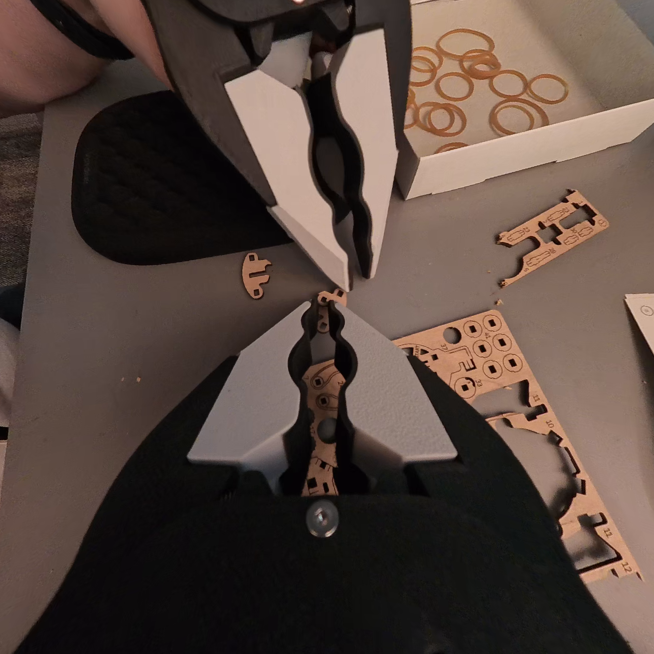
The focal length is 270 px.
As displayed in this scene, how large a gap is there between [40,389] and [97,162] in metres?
0.142

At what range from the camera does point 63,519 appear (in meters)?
0.137

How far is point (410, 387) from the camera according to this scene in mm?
83

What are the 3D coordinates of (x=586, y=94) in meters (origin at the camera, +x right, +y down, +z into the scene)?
(0.192, -0.172, 0.203)

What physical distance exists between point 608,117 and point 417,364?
203mm

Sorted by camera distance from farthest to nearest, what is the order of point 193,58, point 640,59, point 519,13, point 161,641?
point 519,13
point 640,59
point 193,58
point 161,641

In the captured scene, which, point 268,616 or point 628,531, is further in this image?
point 628,531

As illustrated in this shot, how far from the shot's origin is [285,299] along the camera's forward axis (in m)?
0.167

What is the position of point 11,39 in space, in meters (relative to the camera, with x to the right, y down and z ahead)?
(-0.200, -0.182, 0.174)

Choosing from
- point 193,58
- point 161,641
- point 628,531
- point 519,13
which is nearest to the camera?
point 161,641

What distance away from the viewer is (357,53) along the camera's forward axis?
4.05 inches

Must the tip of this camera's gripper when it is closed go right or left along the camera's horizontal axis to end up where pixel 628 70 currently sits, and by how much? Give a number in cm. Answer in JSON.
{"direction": "right", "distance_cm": 20.2}

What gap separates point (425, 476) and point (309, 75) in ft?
0.712

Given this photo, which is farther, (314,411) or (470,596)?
(314,411)

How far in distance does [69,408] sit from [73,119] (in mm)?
215

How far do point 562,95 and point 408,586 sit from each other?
0.311 metres

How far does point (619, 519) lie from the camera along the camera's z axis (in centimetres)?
13.3

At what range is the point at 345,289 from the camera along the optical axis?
6.13 inches

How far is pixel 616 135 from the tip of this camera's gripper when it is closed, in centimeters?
22.3

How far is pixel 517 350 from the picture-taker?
0.153 m

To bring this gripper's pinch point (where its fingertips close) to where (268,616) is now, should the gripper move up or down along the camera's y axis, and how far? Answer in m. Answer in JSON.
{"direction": "down", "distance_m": 0.055}

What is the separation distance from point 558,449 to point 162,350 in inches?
8.71

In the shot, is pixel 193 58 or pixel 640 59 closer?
pixel 193 58

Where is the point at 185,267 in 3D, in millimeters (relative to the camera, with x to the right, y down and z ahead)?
(-90, -38, 174)

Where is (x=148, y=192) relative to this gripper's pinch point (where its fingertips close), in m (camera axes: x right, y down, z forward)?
(-0.107, -0.069, 0.014)

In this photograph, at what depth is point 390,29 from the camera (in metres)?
0.105

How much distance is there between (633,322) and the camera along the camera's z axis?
15.9 cm
